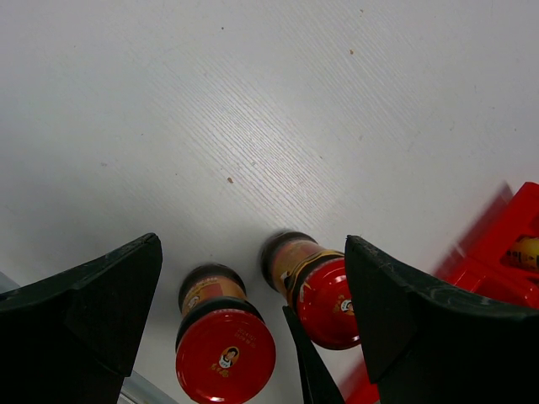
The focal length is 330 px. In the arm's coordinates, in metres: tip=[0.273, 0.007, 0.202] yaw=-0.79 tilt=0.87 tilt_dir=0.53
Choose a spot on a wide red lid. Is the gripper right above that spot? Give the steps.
Wide red lid: pixel (225, 357)
Spot straight below the gripper: (206, 211)
Error right in the image ≈ -0.003 m
Error up in the image ≈ -0.086 m
Image right, in the arm's axes = (cos(yaw), sin(yaw)) = (cos(-0.79), sin(-0.79)) = (0.704, -0.710)
Image up, in the arm's axes = (-sin(yaw), cos(yaw)) = (0.710, 0.704)
Move = error right * image right + error up * image up = -0.003 * (0.704, -0.710) + (-0.086) * (0.710, 0.704) = (-0.063, -0.058) m
New position = tip + move = (0.273, 0.007) + (-0.063, -0.058) = (0.210, -0.051) m
Distance to move = sqrt((-0.063)^2 + (-0.058)^2) = 0.086 m
Lined up (within 0.02 m)? 0.086 >= 0.02, so no
